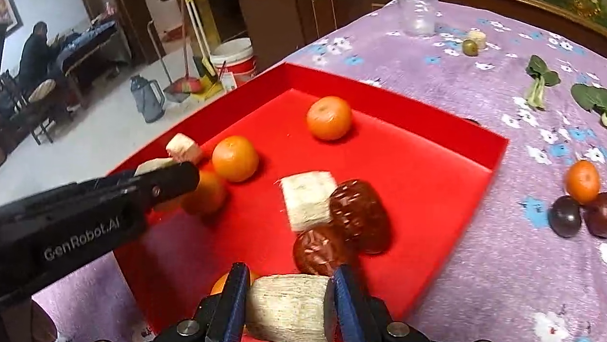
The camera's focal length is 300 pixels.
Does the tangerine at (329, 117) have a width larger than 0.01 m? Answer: Yes.
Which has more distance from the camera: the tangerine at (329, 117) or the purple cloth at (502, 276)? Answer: Between the purple cloth at (502, 276) and the tangerine at (329, 117), the object deeper in the scene is the tangerine.
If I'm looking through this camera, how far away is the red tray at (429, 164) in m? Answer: The red tray at (429, 164) sits 0.207 m from the camera.
